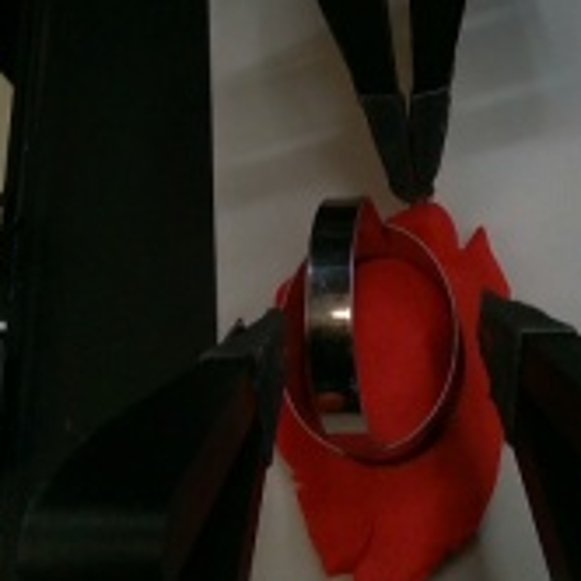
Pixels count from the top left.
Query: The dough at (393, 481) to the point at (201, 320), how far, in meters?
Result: It's about 0.094 meters.
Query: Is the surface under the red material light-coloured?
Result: Yes, it's whitish.
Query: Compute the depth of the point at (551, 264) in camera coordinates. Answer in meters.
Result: Maybe 0.187 meters.
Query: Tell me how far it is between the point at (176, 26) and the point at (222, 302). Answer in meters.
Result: Close to 0.120 meters.
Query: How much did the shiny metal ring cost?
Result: Can't tell from the photo.
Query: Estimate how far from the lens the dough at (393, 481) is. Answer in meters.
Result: 0.179 meters, roughly.
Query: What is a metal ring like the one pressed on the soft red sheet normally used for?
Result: Cutting shapes out of dough.
